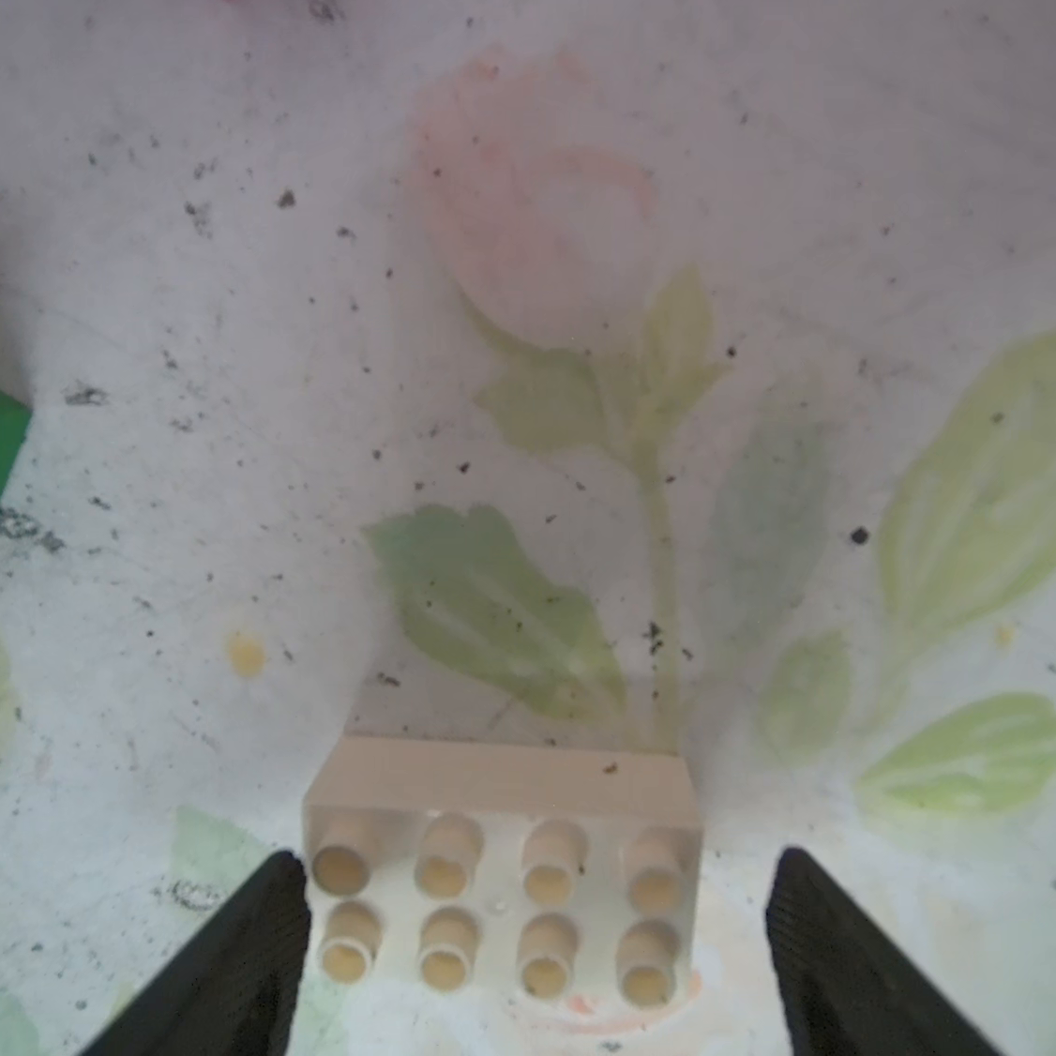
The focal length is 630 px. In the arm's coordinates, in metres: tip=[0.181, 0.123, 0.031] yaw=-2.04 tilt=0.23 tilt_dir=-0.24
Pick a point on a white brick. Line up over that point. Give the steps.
White brick: at (502, 778)
Going straight down, the gripper lands at: (541, 874)
Gap right in the image ≈ -0.007 m
Gap up in the image ≈ 0.007 m
Image right, in the arm's axes = (cos(yaw), sin(yaw)) = (cos(-2.04), sin(-2.04)) = (-0.452, -0.892)
Image up, in the arm's axes = (-sin(yaw), cos(yaw)) = (0.892, -0.452)
Move = gap right × image right + gap up × image up = -0.007 × (-0.452, -0.892) + 0.007 × (0.892, -0.452) = (0.009, 0.003) m
Goal = tip + move = (0.181, 0.123) + (0.009, 0.003) = (0.190, 0.126) m
Length of the move = √(0.009² + 0.003²) = 0.009 m
Already lined up (within 0.02 m)? 0.009 < 0.02, so yes
